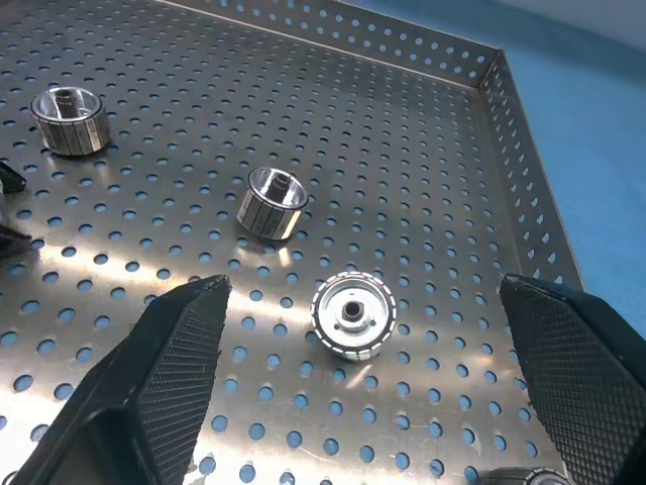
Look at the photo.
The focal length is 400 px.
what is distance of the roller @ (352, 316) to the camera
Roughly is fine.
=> Roughly 20cm.
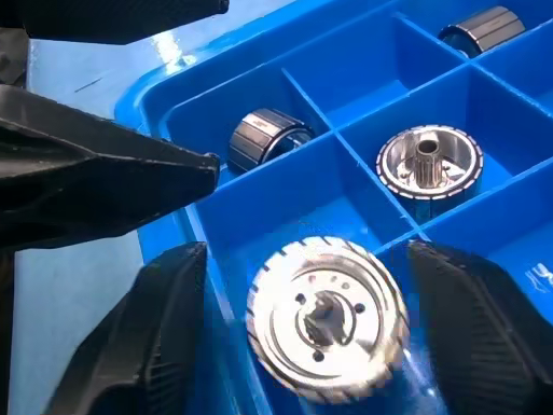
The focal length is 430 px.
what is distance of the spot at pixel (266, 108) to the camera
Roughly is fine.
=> Roughly 19cm.
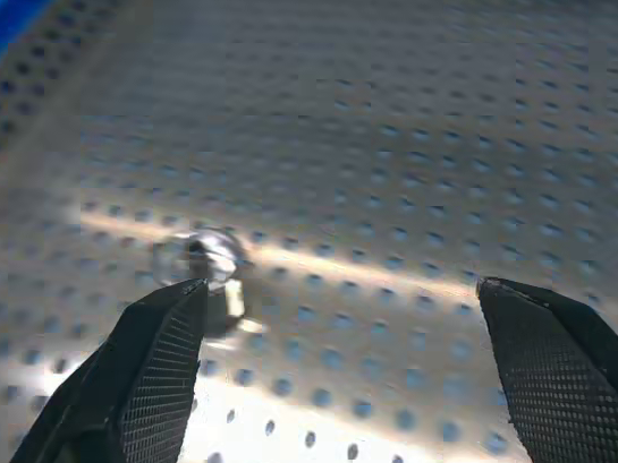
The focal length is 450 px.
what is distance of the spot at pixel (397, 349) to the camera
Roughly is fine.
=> Roughly 22cm.
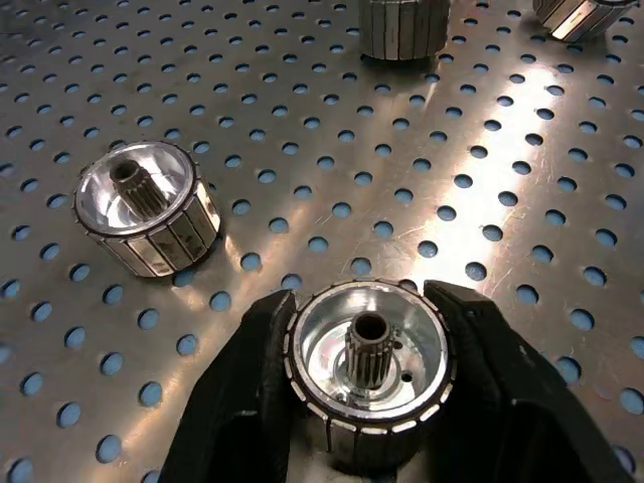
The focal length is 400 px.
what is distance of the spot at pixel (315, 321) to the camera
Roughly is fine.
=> Roughly 9cm.
